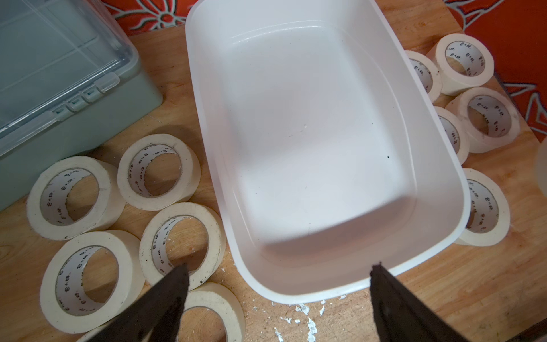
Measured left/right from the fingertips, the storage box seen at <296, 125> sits 39 mm right.
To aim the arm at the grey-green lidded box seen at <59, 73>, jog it 230 mm left and 78 mm up.
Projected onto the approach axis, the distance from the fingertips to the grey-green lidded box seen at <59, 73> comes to 160 mm.
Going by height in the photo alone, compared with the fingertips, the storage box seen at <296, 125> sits higher.
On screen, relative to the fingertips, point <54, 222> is higher.
